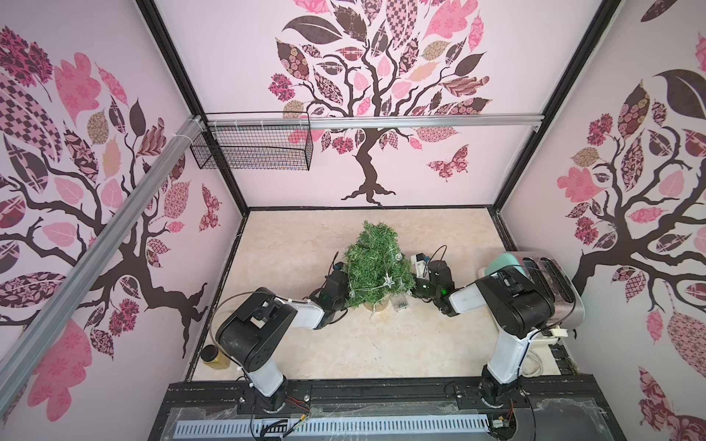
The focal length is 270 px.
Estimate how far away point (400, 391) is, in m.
0.772
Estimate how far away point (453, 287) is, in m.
0.805
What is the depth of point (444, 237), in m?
1.132
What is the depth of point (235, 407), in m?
0.737
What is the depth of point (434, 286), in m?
0.799
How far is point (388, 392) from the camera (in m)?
0.769
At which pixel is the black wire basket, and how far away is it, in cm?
(290, 148), 82.9 cm
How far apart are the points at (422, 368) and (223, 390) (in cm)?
59.4
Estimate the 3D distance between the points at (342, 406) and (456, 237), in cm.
76.4
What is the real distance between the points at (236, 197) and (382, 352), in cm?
88.9
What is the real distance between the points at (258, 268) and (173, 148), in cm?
49.5
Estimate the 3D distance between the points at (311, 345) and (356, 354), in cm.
14.7
